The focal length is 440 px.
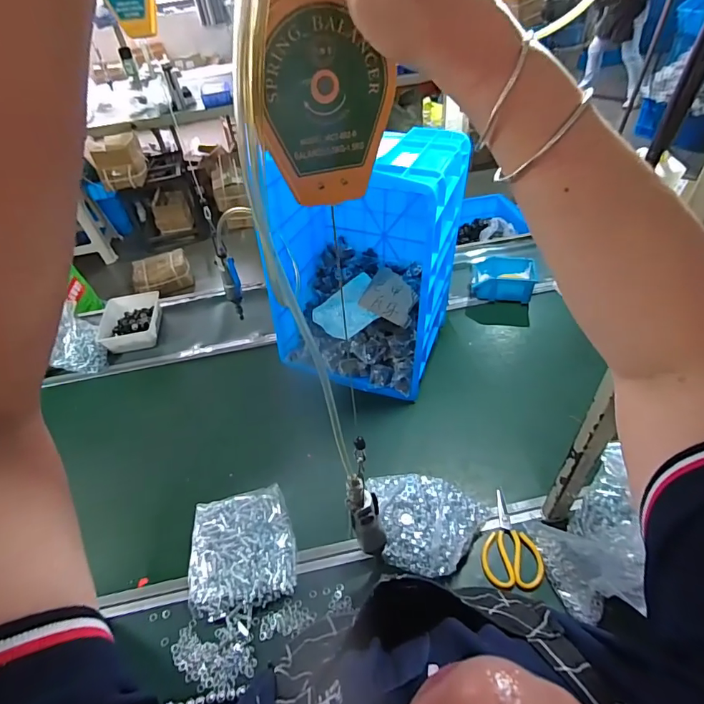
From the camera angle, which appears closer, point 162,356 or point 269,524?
point 269,524

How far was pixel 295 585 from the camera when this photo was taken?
0.81 m

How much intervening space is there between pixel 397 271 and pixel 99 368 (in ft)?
2.87

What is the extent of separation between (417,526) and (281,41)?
2.556 ft

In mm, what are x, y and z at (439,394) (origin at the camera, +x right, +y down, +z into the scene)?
(217, 105, 1086)

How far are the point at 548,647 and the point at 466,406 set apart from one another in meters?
0.81

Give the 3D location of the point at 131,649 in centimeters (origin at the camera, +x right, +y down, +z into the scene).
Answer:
(-36.6, 49.3, 72.8)

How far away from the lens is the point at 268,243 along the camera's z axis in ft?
3.28

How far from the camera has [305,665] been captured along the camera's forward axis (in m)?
0.29

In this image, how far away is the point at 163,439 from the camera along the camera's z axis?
1231 millimetres

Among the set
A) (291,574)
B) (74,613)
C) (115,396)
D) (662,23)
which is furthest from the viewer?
(115,396)

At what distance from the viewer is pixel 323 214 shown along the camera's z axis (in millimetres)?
1141

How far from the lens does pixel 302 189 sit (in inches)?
11.99

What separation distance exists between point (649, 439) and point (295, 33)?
31.3cm

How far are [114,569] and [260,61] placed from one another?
3.964 ft

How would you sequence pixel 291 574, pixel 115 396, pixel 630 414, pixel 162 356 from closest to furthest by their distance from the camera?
pixel 630 414 < pixel 291 574 < pixel 115 396 < pixel 162 356

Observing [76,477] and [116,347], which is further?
[116,347]

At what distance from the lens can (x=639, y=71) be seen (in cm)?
49.7

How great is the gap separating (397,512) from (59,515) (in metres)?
0.74

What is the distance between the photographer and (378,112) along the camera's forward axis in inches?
11.38

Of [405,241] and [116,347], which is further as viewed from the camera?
[116,347]

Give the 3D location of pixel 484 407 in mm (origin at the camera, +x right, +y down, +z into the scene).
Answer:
(316, 133, 1050)

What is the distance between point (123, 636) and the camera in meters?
0.74
